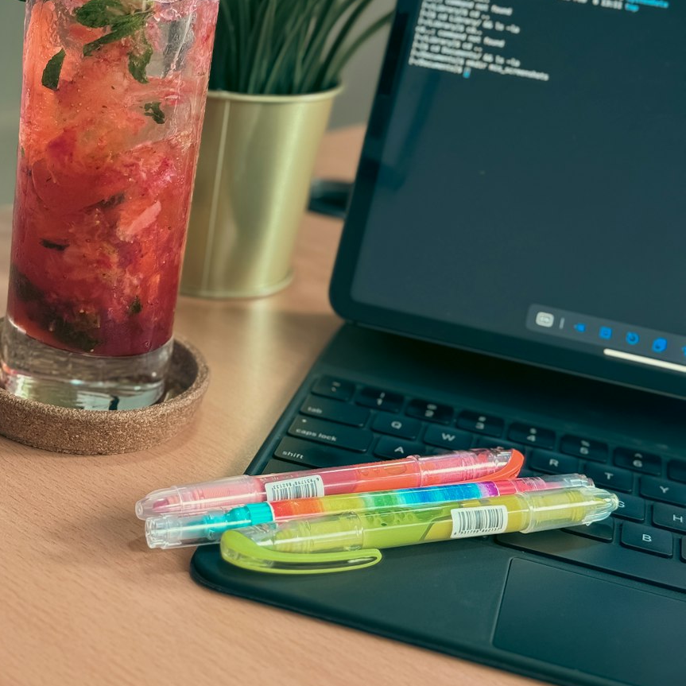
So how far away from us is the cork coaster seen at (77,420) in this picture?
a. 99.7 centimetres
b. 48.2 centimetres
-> b
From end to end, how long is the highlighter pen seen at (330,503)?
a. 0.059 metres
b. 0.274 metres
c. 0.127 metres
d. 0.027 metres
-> c
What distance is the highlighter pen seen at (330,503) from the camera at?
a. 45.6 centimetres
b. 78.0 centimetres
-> a
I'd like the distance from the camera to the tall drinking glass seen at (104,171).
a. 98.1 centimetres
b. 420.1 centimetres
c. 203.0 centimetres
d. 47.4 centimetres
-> d
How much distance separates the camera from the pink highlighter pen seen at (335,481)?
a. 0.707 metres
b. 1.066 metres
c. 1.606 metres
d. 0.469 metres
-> d
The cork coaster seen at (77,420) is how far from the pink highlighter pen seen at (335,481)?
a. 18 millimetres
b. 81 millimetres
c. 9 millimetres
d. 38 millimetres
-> b
